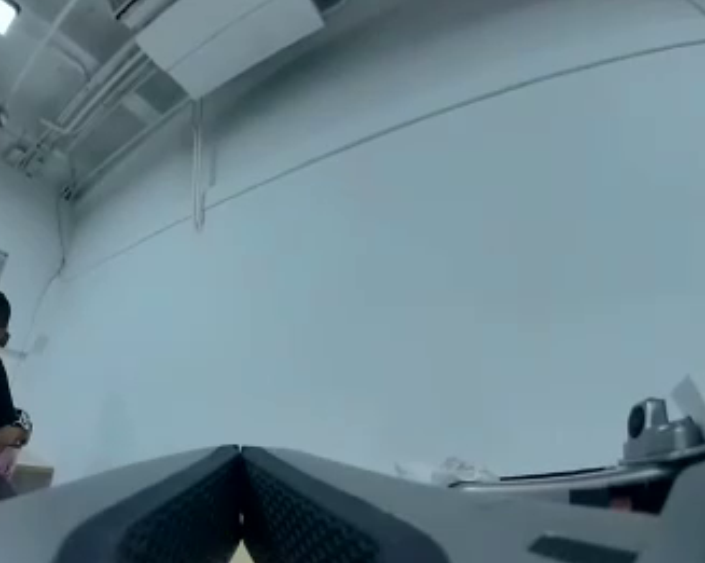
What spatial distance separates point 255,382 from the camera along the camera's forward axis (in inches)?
42.67

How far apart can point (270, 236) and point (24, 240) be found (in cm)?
240.5

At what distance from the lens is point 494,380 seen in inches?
34.57

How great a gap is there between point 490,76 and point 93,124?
258.6cm

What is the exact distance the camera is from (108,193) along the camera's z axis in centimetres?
216.1

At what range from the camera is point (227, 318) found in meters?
1.235

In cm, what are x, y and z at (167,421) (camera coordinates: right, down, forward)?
(-74.0, 60.2, 113.1)

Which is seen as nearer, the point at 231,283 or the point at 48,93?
the point at 231,283

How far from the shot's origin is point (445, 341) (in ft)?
3.144

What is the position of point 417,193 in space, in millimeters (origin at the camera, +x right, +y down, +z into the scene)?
(233, -307, 1170)

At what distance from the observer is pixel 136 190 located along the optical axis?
6.394 feet

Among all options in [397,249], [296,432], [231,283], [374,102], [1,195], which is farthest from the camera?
[1,195]

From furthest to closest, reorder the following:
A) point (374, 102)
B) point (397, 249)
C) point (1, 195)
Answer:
point (1, 195) → point (374, 102) → point (397, 249)

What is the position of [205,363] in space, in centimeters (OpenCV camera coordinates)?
(-57.3, 33.7, 118.4)

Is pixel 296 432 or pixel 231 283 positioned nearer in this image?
pixel 296 432

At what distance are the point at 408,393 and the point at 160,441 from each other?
1.015 m

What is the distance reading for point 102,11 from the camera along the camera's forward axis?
133.6 cm

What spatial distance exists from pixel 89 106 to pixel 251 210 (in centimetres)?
168.5

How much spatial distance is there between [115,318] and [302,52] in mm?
2039

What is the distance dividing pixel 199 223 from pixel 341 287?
879mm

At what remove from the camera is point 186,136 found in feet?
6.390

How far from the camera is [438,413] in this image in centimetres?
88.8

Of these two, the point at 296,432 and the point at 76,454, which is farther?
the point at 76,454
